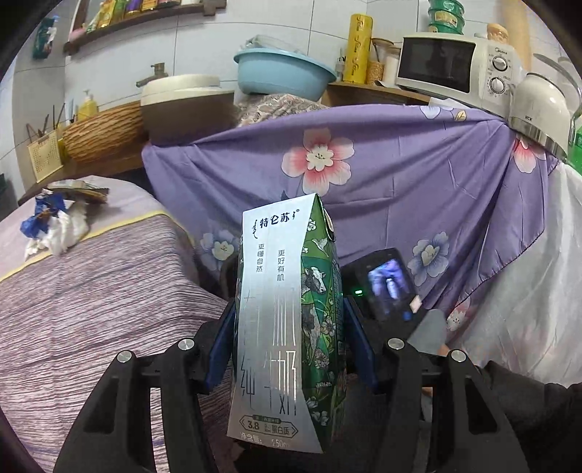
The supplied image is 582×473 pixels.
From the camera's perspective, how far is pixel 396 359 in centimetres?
6.2

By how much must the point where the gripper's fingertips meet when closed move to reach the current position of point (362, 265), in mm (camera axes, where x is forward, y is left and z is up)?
(61, -63, 16)

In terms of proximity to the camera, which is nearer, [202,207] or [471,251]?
[471,251]

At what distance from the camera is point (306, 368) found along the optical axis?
0.071 meters

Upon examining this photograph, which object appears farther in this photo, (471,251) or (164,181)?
(164,181)

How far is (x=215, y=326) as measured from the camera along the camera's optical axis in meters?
0.087

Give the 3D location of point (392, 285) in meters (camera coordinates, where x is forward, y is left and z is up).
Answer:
(0.188, -0.092, -0.038)

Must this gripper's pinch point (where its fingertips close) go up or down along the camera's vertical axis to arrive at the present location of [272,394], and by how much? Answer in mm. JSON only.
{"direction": "down", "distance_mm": 20}

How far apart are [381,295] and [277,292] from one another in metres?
0.125

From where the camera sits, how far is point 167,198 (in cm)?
50.4

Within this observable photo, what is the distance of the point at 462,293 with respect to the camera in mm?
379

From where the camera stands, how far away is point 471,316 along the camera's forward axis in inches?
14.89

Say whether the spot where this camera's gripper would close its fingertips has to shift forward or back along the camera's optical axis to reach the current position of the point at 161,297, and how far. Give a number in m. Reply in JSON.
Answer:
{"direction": "forward", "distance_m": 0.028}

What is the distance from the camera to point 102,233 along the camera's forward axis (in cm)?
20.7

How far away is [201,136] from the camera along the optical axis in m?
0.473

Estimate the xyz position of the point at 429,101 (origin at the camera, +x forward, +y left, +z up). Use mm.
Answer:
(422, -368, 382)

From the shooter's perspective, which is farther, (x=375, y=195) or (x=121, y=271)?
(x=375, y=195)

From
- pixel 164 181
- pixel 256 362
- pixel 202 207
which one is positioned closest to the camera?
pixel 256 362

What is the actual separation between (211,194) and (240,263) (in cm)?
46.7

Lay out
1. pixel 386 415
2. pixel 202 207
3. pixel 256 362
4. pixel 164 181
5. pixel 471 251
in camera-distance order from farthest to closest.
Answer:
pixel 202 207
pixel 164 181
pixel 471 251
pixel 256 362
pixel 386 415

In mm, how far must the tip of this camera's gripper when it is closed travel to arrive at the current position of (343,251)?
485

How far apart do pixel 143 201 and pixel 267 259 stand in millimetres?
278

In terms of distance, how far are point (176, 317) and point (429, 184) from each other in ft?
1.698

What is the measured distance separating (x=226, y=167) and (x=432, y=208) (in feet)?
1.621

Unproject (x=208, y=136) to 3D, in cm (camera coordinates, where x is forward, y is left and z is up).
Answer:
(45.8, 19.6, 25.3)

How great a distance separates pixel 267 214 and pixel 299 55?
23.99 inches

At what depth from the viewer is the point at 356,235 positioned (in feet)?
1.861
